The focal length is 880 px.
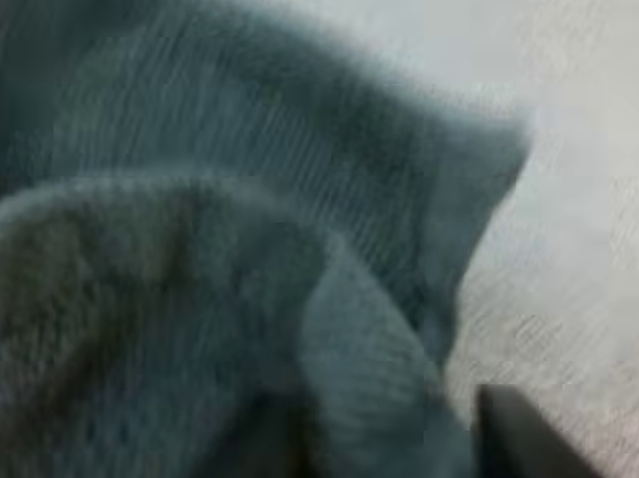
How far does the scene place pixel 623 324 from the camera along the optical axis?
0.341 metres

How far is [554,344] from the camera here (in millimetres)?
339

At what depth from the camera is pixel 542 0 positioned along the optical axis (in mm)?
397

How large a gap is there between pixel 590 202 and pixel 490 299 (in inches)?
2.36

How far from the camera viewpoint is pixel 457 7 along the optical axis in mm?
398

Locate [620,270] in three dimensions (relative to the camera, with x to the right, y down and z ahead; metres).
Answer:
(0.120, 0.013, 0.349)

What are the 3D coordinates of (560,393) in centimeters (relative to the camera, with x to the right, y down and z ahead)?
(9.1, 5.9, 33.2)

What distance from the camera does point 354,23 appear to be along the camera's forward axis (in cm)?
39.8

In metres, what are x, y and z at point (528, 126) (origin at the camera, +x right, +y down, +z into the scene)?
(0.089, -0.048, 0.374)

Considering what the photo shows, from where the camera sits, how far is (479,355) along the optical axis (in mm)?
339

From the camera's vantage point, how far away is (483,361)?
338 millimetres

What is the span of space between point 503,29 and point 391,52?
0.051m

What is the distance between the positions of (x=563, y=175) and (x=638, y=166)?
3.1 centimetres

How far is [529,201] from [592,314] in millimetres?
53

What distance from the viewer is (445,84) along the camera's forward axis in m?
0.384

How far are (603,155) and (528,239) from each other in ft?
0.166

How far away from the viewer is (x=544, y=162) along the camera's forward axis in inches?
14.50

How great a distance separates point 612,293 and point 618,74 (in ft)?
0.330
